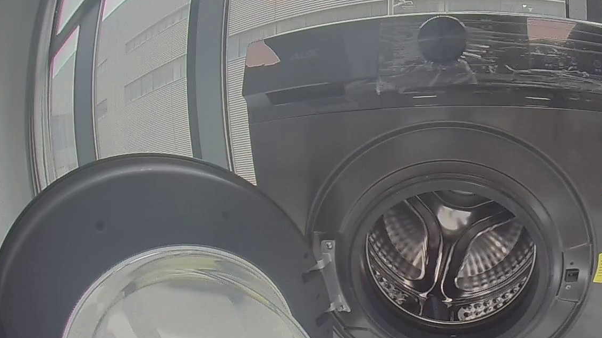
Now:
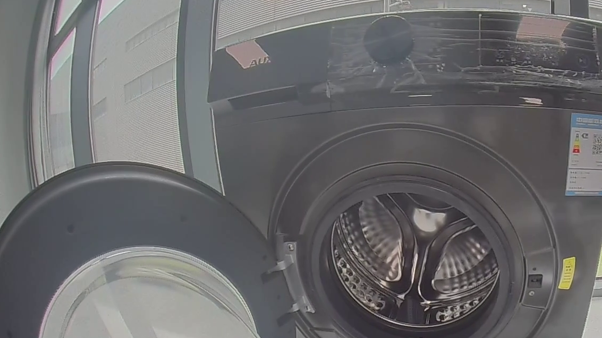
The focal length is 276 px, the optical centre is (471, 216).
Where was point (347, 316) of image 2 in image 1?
[383, 314]
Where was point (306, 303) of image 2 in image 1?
[342, 302]
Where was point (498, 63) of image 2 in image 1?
[547, 67]
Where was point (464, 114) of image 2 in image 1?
[514, 115]
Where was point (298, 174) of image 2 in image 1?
[341, 171]
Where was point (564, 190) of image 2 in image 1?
out of view
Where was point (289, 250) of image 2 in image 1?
[327, 249]
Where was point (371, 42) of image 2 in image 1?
[424, 41]
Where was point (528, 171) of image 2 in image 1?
[570, 170]
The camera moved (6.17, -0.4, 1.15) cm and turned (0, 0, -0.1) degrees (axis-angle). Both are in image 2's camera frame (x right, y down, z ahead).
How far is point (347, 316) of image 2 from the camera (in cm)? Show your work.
In image 1: (383, 314)
Lens distortion: too large to triangulate
Estimated depth ≈ 43.4 cm
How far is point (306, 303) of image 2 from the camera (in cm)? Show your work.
In image 1: (342, 302)
Lens distortion: too large to triangulate
Estimated depth ≈ 40.6 cm
